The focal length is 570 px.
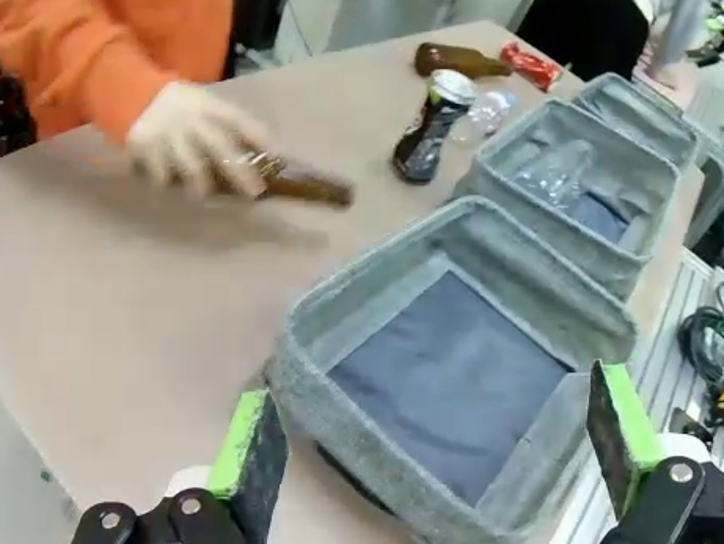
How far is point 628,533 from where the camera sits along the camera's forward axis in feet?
0.249

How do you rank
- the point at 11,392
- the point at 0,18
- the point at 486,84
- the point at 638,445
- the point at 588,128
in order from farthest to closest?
the point at 486,84 → the point at 588,128 → the point at 0,18 → the point at 11,392 → the point at 638,445

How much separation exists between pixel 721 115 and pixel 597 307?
2.031m

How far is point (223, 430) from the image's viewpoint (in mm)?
395

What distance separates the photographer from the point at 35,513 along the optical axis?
3.119 feet

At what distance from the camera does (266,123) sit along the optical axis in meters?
0.653

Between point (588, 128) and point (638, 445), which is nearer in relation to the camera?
point (638, 445)

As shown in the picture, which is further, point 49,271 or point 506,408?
point 506,408

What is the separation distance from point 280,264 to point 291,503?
221 millimetres

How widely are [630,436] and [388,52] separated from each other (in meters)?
0.879

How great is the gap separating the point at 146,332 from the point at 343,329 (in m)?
0.161

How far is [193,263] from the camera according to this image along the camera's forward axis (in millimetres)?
485

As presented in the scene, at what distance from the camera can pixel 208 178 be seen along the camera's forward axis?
44.2 cm

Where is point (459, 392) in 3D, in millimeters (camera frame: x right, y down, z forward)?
(83, 104, 480)

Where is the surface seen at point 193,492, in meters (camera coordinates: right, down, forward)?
(-0.032, 0.042, 0.099)

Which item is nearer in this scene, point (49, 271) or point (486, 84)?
point (49, 271)

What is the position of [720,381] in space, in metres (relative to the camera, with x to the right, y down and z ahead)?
(0.575, 0.185, 0.783)

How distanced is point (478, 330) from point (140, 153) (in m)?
0.341

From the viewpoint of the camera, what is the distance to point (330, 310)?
1.448 feet

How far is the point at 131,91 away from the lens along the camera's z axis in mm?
415

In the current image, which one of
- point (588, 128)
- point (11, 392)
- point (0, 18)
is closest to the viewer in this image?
point (11, 392)

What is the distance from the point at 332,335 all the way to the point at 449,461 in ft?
0.455

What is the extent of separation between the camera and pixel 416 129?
629 millimetres
